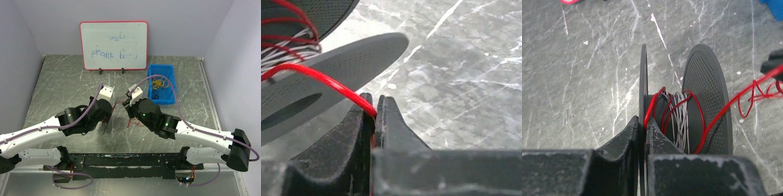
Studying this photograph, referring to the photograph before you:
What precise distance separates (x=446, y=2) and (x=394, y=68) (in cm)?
11.8

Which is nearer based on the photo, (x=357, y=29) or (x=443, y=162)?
(x=443, y=162)

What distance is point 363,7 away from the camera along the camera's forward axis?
42.9cm

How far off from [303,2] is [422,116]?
8.02 inches

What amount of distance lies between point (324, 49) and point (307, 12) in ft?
0.57

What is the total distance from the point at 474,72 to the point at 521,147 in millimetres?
98

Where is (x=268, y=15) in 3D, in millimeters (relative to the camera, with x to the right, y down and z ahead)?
(-75, -50, 202)

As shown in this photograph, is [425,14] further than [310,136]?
Yes

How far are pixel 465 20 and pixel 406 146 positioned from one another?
368 mm

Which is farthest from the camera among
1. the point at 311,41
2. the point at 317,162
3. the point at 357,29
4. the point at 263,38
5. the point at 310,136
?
the point at 357,29

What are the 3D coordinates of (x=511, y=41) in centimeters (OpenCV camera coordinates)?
(14.9, -7.0, 41.6)

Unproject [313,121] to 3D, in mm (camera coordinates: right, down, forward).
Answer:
(-85, 25, 379)

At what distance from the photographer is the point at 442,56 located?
1.338 feet

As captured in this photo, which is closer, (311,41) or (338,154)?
(338,154)

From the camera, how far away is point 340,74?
7.91 inches

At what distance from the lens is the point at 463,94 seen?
1.287 feet

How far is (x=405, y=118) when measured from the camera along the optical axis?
38.1 centimetres

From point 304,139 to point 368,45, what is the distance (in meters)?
0.22

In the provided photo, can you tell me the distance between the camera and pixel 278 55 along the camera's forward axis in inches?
8.12

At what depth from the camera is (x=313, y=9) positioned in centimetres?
23.9

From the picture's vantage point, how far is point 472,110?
1.267 feet

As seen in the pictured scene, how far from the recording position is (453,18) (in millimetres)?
426

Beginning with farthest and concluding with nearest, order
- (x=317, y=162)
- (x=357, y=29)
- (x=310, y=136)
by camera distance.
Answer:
(x=357, y=29) > (x=310, y=136) > (x=317, y=162)
